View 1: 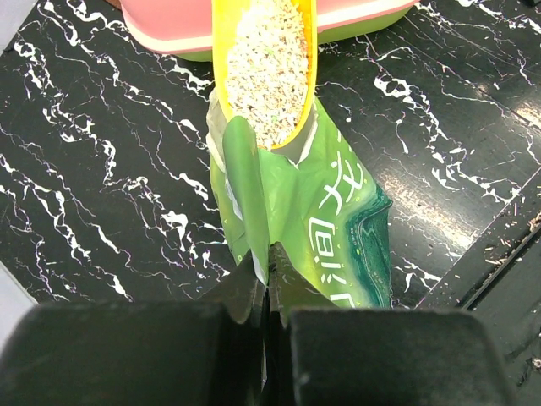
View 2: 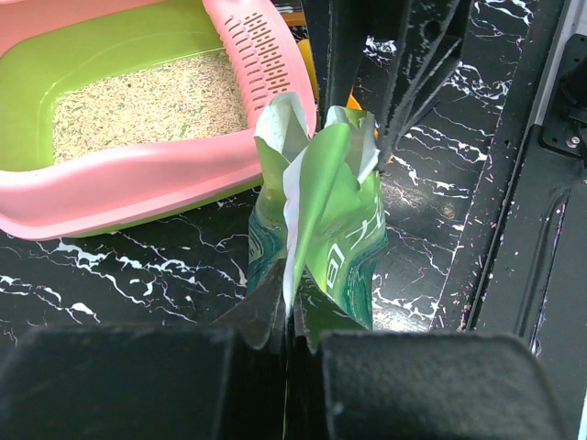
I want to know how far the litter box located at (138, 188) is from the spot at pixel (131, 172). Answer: 2.1 centimeters
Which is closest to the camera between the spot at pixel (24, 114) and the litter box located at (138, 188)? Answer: the litter box located at (138, 188)
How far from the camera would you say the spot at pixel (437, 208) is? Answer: 43.6 centimeters
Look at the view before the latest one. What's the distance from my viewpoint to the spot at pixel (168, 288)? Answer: 43.6 centimeters
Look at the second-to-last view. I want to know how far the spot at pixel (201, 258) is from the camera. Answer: 42.8 centimeters
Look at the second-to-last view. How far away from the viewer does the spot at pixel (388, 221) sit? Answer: 38.1 centimeters
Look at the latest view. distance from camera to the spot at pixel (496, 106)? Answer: 48.1 centimeters
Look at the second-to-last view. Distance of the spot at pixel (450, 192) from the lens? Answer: 36.8 centimeters
